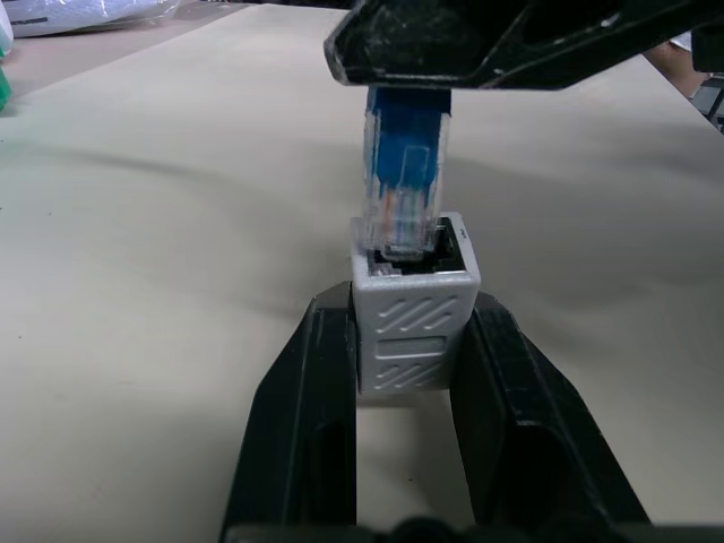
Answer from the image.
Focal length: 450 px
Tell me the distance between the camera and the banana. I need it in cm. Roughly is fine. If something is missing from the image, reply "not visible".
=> not visible
Looking at this photo, is the surface at x=354, y=462 farther from the camera than the surface at x=606, y=315? Yes or no?
=> no
Can the camera see the white coupler right now? Yes or no?
=> yes
How far from the camera would you say the surface at x=580, y=445 is? I need it in cm. Roughly is fine.
=> 6 cm
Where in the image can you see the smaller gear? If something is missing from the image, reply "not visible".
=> not visible
